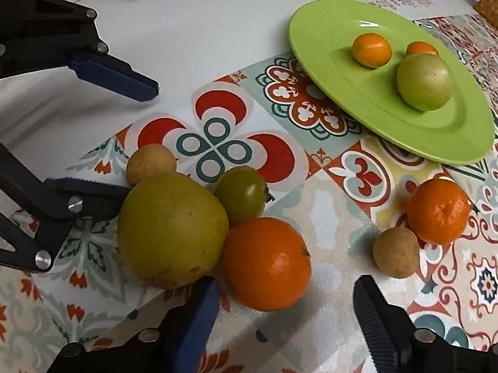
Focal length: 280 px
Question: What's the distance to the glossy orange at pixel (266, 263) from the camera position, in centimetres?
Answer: 10.7 cm.

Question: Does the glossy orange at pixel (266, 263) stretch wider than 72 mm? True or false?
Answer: False.

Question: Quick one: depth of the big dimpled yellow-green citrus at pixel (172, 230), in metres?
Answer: 0.097 m.

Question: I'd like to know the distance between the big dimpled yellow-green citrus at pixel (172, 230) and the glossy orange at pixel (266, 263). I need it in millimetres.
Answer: 38 mm.

